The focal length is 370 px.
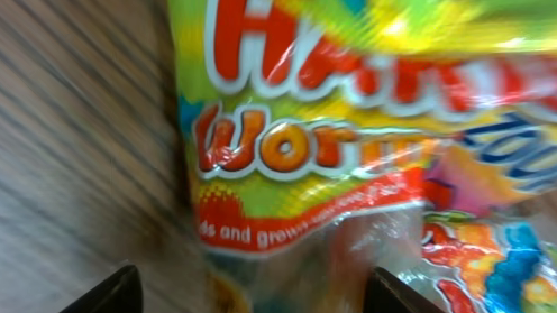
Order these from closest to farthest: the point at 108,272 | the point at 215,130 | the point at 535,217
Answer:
the point at 215,130
the point at 108,272
the point at 535,217

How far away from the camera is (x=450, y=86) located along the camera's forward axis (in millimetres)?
87

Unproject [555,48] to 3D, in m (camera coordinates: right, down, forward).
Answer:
(0.063, -0.025, 0.087)

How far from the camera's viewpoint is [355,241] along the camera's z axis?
91 mm

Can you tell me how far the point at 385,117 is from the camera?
3.40 inches

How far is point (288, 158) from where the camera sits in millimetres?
82

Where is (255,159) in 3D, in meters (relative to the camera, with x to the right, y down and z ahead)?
(-0.005, 0.001, 0.082)

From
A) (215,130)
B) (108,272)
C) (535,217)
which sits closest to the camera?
(215,130)

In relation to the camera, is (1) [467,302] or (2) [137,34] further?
(1) [467,302]

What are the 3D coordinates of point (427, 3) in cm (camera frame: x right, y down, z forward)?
(3.6, -3.7, 9.0)

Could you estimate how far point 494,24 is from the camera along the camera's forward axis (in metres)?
0.089

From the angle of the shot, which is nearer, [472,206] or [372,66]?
[372,66]

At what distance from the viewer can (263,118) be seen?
8.1 centimetres

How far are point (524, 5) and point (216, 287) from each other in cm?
10.1

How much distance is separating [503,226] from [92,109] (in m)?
0.129

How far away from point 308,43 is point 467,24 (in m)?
0.040

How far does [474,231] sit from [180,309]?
98mm

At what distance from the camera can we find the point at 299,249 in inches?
3.41

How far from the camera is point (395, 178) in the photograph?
0.090m

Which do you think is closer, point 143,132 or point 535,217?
point 143,132

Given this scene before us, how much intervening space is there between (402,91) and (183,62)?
0.051m

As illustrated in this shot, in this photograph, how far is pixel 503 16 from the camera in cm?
8.9
